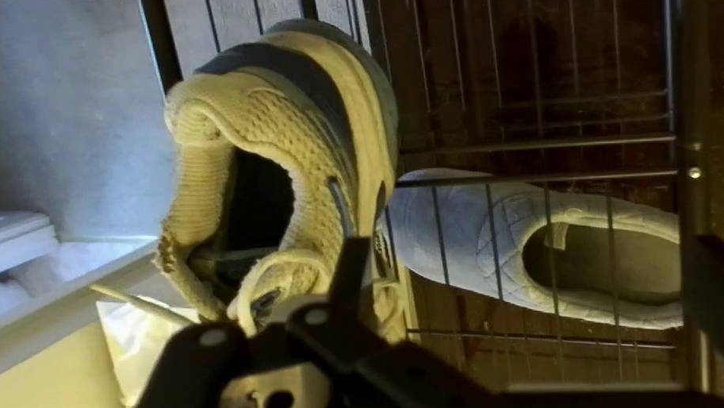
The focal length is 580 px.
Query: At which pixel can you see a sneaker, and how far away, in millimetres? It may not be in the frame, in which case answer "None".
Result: (331, 95), 263 mm
